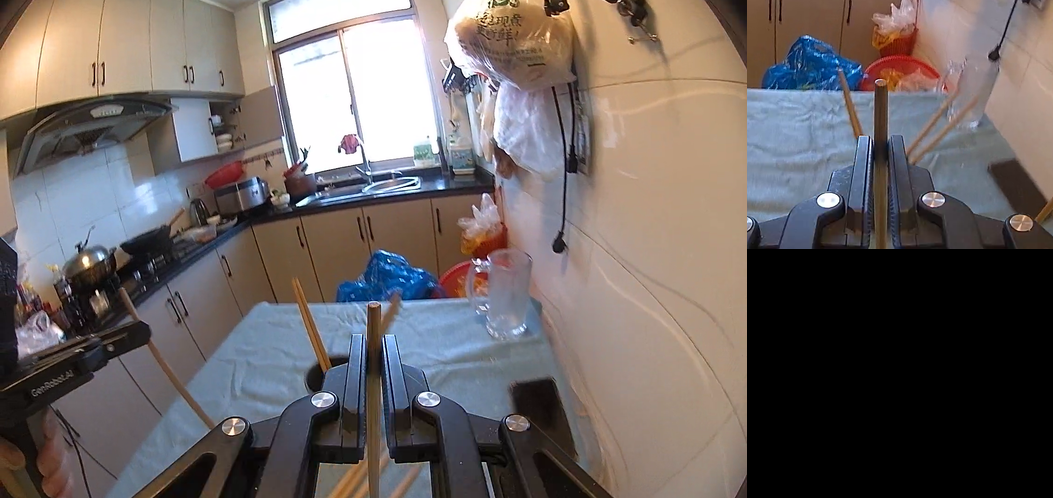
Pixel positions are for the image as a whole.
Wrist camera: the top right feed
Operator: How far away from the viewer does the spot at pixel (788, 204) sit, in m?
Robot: 0.394 m
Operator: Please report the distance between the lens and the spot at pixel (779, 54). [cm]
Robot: 141.5 cm
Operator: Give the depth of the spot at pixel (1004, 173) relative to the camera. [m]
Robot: 0.536 m
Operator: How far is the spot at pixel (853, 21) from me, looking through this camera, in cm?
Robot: 143.2 cm
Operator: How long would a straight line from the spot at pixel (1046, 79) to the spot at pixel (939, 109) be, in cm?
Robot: 29.5 cm
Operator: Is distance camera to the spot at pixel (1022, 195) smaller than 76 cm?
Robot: yes
